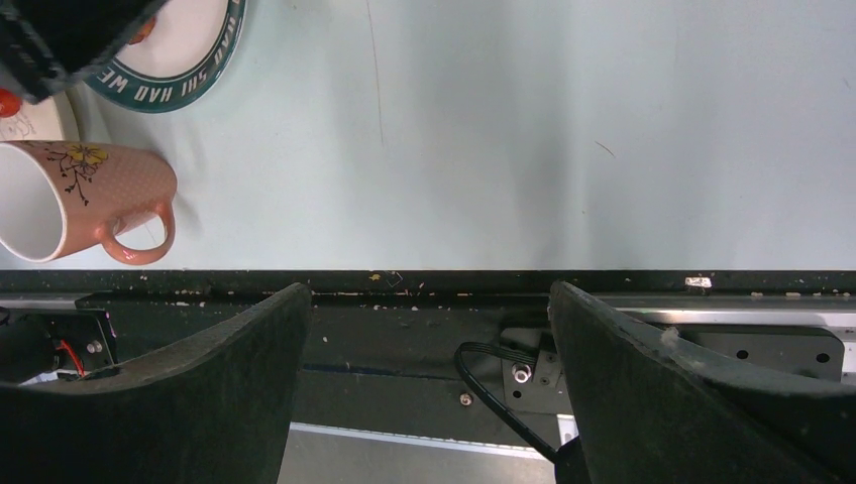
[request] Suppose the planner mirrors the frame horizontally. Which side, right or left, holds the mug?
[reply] right
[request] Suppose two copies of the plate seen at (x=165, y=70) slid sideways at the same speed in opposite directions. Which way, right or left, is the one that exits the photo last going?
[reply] right
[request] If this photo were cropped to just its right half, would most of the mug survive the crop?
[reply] no
